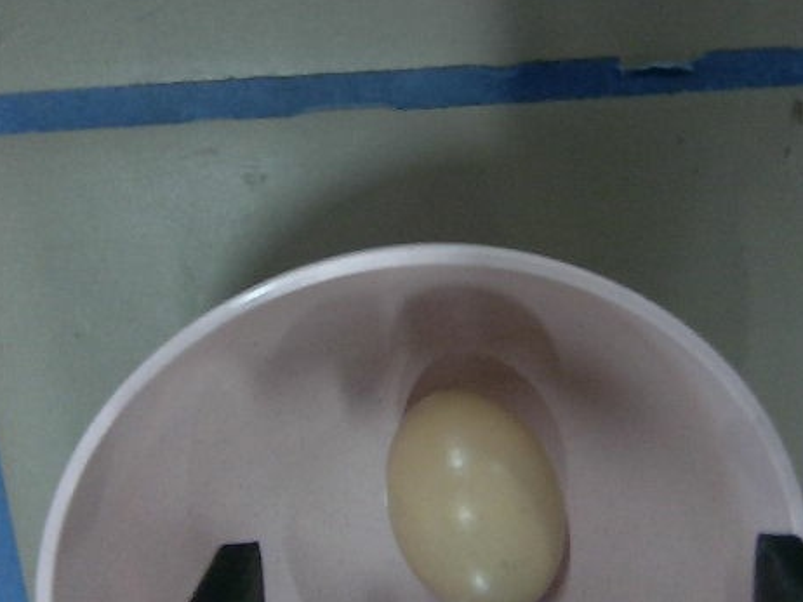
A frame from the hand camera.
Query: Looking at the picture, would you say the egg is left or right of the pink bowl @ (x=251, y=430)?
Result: right
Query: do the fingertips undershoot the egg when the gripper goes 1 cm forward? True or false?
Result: True.
